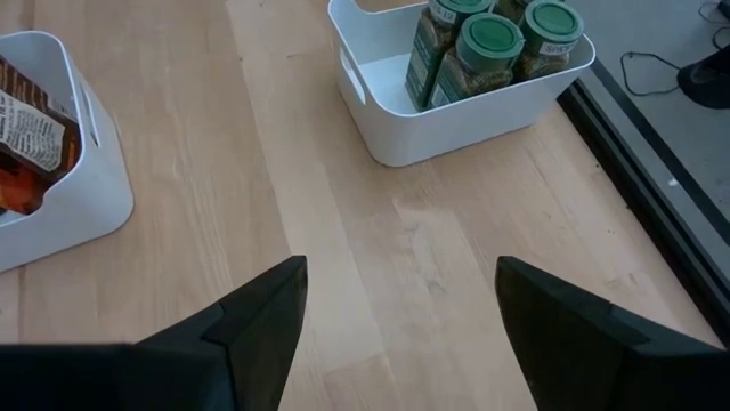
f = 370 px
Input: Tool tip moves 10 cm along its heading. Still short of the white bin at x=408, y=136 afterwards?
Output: yes
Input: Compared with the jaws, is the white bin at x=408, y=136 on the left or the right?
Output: right
